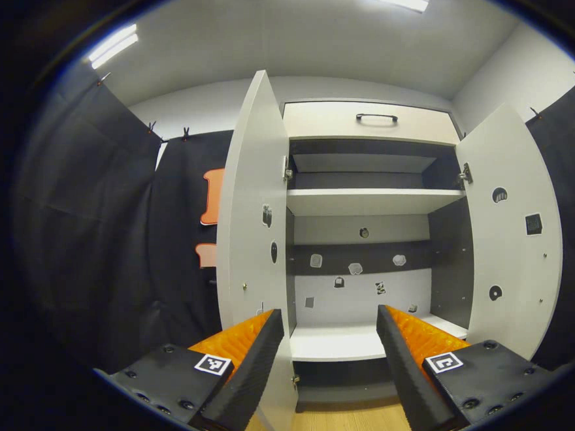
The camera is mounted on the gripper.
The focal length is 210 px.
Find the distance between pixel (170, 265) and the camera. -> approx. 0.798 m
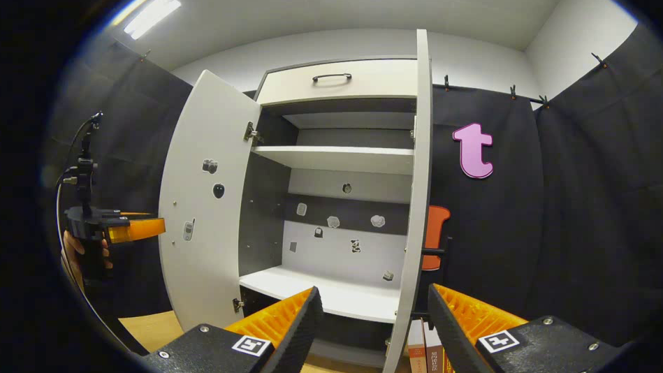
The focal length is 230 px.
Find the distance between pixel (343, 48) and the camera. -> approx. 1.861 m
